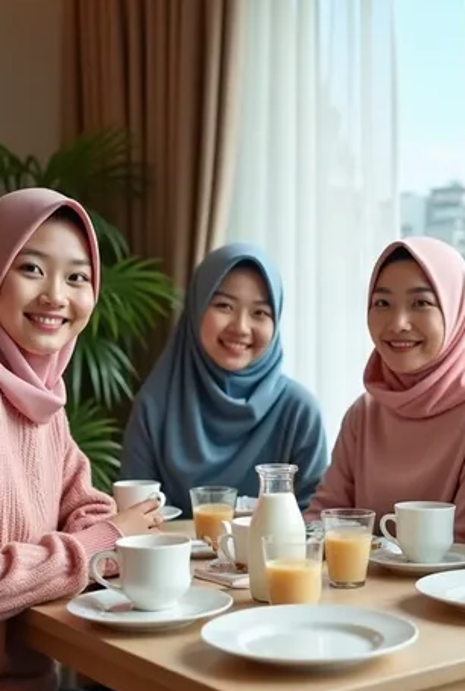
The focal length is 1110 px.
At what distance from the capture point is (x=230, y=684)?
3.83 ft

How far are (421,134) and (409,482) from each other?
1401mm

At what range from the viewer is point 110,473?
139 inches

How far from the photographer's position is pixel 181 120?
358cm

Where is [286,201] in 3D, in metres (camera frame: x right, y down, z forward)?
(0.16, -0.43, 3.37)

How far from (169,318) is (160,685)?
99.5 inches

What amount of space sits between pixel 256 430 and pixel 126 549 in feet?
4.21

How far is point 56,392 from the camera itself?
6.32ft

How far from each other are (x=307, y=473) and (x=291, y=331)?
0.82 m

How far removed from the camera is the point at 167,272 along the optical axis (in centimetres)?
368

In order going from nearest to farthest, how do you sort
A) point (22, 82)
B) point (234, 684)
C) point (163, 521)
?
point (234, 684)
point (163, 521)
point (22, 82)

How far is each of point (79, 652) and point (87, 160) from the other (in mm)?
2421

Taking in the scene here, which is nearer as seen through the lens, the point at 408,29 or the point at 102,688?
the point at 102,688

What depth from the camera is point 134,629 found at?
139 centimetres

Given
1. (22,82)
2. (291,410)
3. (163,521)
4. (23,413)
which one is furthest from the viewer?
(22,82)

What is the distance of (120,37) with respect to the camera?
3.91 m

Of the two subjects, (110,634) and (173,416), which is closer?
(110,634)

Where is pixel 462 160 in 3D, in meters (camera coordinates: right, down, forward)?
(0.62, -0.50, 3.03)

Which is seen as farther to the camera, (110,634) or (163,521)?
(163,521)

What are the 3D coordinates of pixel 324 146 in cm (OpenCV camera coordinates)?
(26, -57, 323)

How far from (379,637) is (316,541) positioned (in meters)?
0.23

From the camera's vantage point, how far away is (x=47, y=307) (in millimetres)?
1825

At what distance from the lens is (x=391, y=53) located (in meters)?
3.03
